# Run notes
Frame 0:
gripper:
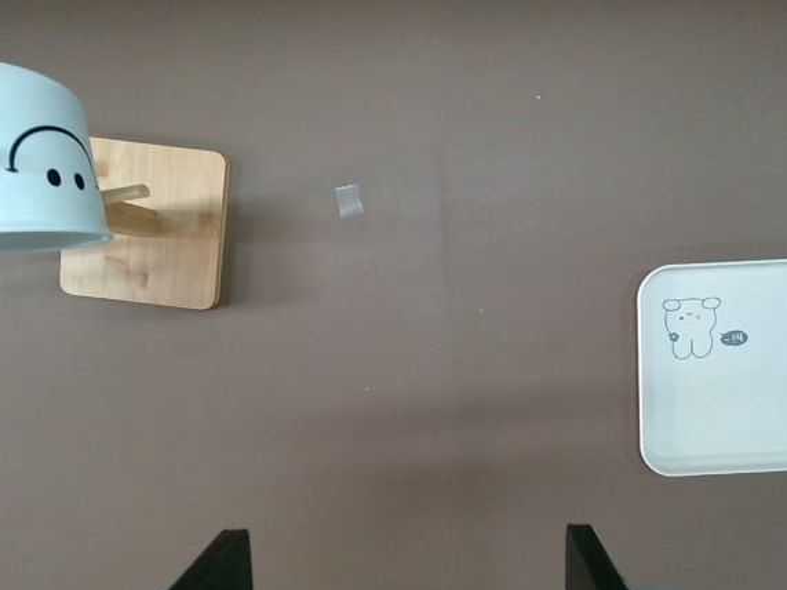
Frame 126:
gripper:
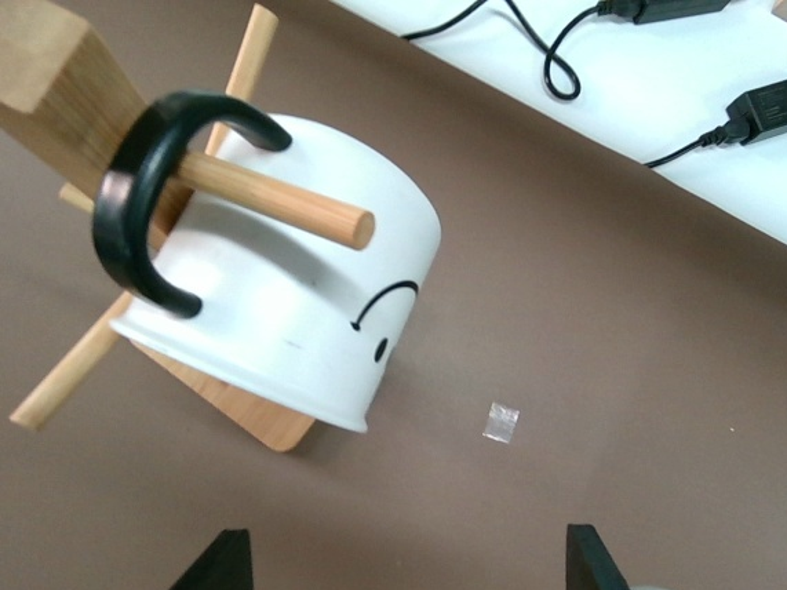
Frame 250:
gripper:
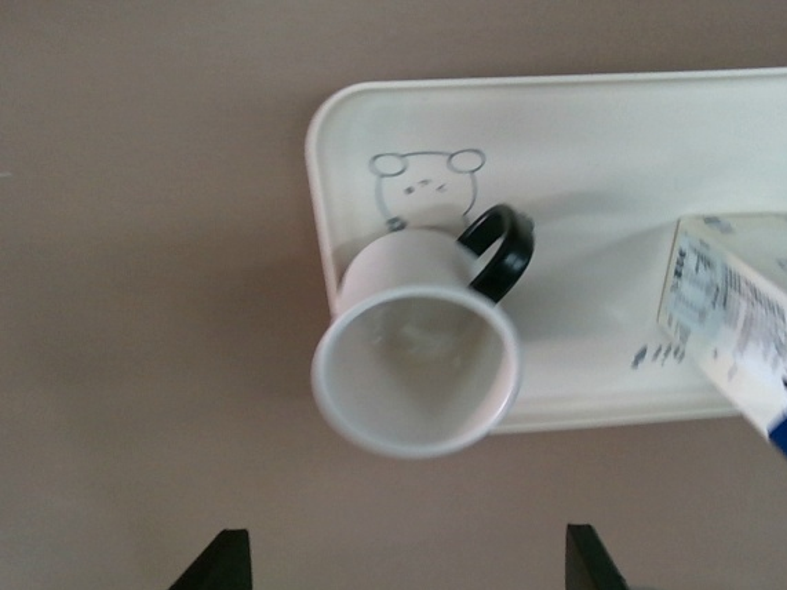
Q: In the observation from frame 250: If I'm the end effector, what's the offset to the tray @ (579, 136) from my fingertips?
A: right: 80 millimeters / up: 156 millimeters / forward: 128 millimeters
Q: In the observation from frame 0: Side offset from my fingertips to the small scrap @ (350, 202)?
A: left: 87 millimeters
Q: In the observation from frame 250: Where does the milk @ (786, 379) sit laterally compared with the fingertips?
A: right: 165 millimeters
